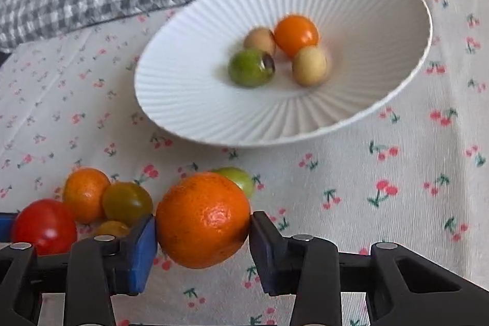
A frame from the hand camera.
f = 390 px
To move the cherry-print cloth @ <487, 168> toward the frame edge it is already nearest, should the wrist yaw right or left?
left
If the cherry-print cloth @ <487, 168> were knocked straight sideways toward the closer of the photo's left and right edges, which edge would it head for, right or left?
right
